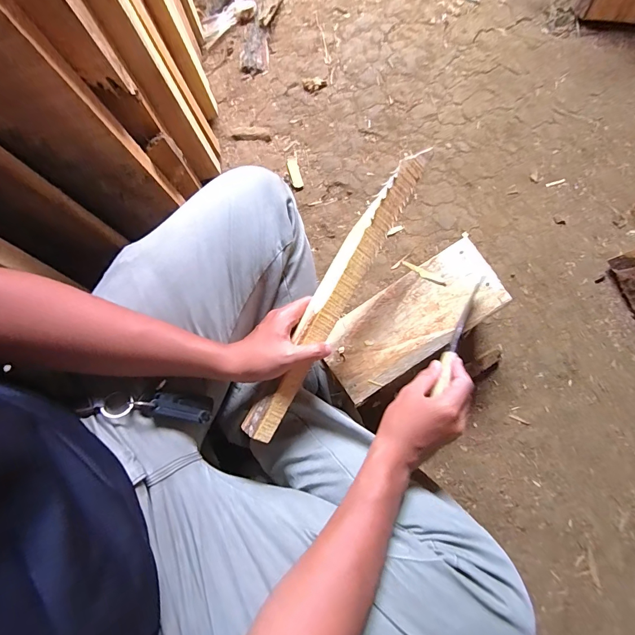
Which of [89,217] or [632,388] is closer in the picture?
[89,217]

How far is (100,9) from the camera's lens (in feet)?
1.494

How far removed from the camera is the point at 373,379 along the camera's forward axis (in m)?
0.538

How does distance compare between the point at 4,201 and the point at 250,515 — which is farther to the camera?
the point at 4,201

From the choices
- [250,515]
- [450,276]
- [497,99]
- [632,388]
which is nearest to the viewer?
[250,515]

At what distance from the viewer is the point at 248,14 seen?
0.804 metres

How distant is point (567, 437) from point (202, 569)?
1.941 feet

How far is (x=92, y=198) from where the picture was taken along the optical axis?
0.569 metres

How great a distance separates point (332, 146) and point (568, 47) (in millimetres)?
520

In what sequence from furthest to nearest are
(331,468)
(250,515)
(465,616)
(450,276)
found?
(450,276) → (331,468) → (250,515) → (465,616)

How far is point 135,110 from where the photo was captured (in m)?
0.504

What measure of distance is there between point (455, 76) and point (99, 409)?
85.1 cm

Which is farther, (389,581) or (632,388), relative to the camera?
(632,388)

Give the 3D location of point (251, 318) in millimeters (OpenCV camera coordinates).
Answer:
(-88, 2, 493)

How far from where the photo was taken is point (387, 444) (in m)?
0.405

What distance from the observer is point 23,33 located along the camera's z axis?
14.14 inches

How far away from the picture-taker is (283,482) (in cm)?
50.1

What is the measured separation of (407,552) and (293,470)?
0.169 m

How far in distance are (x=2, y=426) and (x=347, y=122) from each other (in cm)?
73.9

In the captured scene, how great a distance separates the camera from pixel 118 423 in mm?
398

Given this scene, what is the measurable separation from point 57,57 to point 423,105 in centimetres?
61.2

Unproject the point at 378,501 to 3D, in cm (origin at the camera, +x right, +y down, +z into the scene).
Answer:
(6.1, 18.4, 37.0)

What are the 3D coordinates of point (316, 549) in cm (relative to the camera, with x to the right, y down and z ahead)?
(-0.1, 22.2, 35.3)
